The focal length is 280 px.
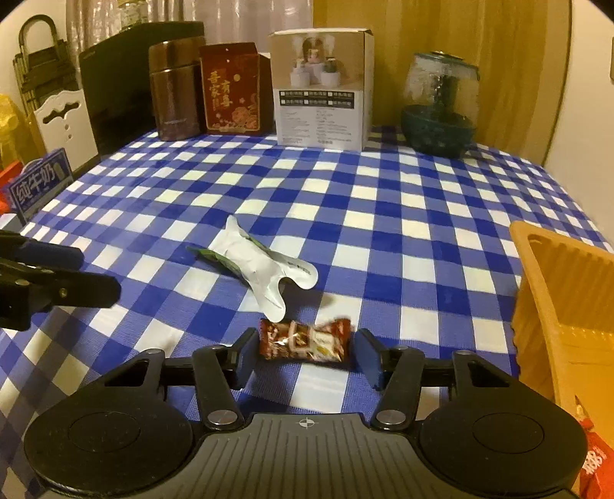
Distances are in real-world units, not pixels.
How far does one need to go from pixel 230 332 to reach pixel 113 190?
11.93 inches

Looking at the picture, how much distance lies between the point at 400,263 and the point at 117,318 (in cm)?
22.4

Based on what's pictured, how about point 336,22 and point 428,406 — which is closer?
point 428,406

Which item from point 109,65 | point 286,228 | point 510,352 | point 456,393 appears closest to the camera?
point 456,393

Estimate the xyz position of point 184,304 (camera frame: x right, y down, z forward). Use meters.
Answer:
(-0.087, 0.028, 0.193)

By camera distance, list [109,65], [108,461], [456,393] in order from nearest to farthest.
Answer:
[108,461] → [456,393] → [109,65]

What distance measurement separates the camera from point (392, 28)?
0.35 metres

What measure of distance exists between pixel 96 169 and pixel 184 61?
24.3 cm

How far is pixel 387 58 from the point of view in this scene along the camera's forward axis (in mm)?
393

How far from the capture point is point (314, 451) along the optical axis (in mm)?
48

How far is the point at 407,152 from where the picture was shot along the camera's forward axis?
39.7 cm

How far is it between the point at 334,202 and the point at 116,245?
0.746ft

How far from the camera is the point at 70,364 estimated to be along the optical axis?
145 millimetres

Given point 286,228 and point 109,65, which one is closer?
point 286,228

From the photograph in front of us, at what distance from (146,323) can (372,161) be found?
1.088 feet

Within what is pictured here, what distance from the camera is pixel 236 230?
0.23 metres

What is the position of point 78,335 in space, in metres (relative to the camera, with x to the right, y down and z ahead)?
(-0.173, 0.053, 0.164)

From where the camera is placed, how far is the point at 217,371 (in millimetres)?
79

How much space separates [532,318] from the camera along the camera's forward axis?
0.13 metres

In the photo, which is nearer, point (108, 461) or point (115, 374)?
point (108, 461)

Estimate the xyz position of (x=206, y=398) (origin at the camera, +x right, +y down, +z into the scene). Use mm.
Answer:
(-25, 34, 64)

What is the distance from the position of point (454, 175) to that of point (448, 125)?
0.272 ft

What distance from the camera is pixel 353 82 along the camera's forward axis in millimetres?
324
